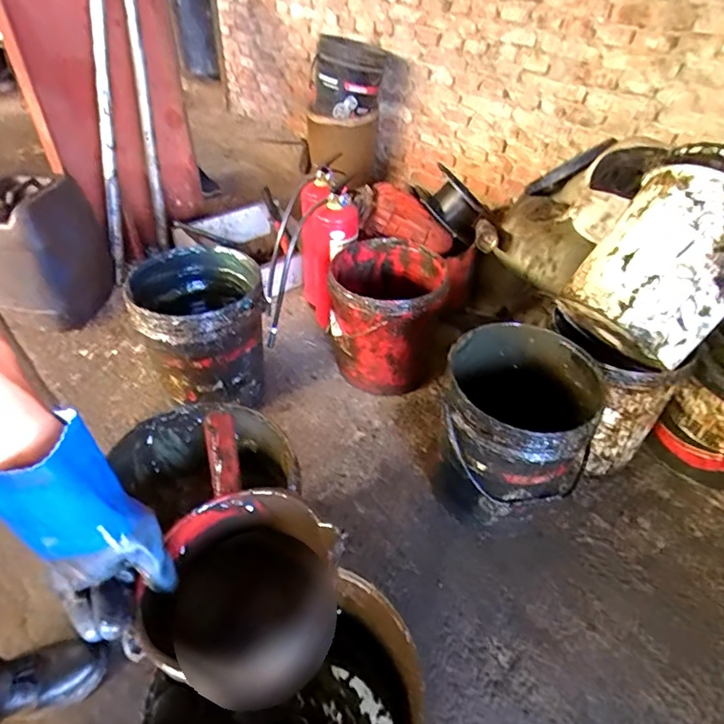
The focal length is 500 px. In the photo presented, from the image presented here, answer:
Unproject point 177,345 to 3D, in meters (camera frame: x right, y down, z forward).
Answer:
(-0.419, -0.037, 1.143)

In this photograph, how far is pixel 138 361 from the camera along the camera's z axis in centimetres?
157.3

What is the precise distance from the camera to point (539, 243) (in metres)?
1.507

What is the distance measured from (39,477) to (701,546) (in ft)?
4.295

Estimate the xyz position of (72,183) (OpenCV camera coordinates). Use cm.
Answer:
(-90.7, -55.9, 157.9)

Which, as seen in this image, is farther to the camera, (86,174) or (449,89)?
(449,89)

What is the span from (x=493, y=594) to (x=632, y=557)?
0.342m

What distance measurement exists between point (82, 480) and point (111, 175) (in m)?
1.635

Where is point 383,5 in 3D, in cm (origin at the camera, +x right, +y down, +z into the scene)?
(10.0, -162.3, 230.0)

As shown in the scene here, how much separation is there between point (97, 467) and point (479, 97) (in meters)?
2.147

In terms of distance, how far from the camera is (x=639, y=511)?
3.966ft

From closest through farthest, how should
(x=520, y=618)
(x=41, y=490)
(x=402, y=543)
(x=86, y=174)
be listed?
(x=41, y=490), (x=520, y=618), (x=402, y=543), (x=86, y=174)

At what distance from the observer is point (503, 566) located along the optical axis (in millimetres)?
1088

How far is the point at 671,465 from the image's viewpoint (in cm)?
128.6

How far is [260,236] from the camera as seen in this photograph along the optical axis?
2.087 meters

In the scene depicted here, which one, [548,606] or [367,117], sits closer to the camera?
[548,606]

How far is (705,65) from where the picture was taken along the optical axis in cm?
149.4

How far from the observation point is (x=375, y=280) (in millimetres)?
1532

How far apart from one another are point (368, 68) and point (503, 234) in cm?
115.2

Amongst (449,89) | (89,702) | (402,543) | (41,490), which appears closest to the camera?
(41,490)

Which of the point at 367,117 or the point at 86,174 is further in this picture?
the point at 367,117

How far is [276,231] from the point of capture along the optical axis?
2.090 metres

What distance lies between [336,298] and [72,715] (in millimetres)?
982
